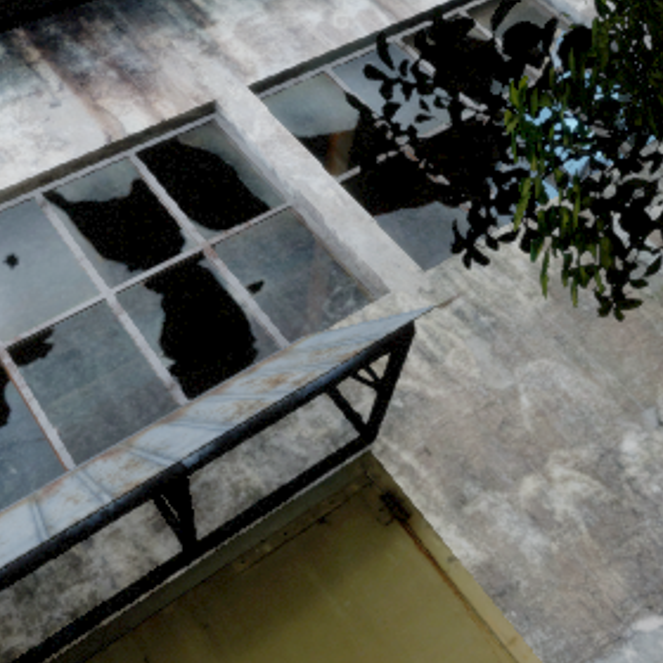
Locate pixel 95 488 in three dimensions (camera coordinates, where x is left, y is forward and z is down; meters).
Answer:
(1.21, 3.81, 0.81)

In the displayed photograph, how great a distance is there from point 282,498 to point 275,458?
34cm

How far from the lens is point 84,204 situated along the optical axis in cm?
997

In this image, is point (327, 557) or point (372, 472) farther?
point (372, 472)

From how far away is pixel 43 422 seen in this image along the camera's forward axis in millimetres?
5389

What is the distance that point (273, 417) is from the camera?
381cm

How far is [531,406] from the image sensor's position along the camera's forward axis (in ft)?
18.8

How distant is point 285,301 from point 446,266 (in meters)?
9.13

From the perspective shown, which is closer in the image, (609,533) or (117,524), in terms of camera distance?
(117,524)

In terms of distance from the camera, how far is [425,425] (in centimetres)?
554

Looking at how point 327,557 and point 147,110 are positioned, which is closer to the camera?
point 327,557

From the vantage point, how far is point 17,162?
6494 millimetres

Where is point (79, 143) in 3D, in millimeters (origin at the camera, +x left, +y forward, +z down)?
(2254, 6686, -1670)

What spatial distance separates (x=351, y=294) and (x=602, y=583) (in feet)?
35.7

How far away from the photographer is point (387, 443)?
5.43 meters

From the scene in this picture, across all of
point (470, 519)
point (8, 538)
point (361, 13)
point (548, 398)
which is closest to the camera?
point (8, 538)

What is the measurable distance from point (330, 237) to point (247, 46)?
2425mm

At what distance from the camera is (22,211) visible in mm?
9405

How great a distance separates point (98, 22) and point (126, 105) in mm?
1247

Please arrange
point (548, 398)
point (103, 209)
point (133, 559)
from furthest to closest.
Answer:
point (103, 209) → point (548, 398) → point (133, 559)

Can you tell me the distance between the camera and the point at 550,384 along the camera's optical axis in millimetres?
5842

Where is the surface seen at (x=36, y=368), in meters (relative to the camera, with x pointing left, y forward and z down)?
(4.77, 11.98, 0.60)

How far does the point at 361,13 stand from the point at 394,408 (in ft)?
15.2
